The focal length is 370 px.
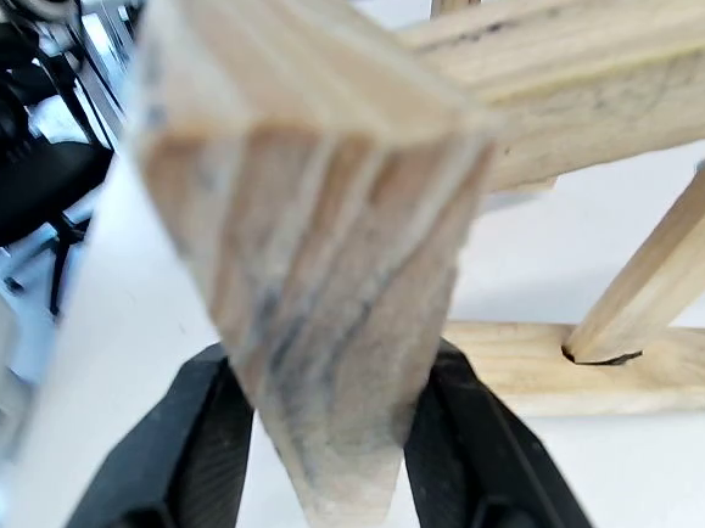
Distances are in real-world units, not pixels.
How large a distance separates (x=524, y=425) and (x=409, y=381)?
19 mm

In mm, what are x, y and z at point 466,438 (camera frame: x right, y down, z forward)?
(18, 28, 57)

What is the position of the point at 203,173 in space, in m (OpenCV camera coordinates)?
(-0.018, -0.011, 0.045)

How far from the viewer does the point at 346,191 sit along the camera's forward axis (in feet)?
0.159

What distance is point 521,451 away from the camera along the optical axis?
2.27 inches

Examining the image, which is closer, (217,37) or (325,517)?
(217,37)

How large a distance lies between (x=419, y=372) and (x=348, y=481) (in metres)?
0.042

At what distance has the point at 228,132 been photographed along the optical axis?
42 mm

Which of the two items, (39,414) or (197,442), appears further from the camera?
(39,414)

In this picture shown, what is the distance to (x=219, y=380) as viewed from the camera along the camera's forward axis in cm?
6.5

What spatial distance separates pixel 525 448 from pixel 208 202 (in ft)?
0.197

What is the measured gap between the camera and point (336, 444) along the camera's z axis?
0.239 feet

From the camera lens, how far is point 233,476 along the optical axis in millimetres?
66

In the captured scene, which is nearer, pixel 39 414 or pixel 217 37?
pixel 217 37

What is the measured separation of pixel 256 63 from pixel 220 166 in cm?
1.6

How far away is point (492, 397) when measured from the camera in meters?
0.063

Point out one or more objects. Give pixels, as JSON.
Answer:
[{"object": "thinner slanted stick", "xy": [659, 254]}, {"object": "crossbar", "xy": [634, 365]}]

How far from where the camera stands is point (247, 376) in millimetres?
59
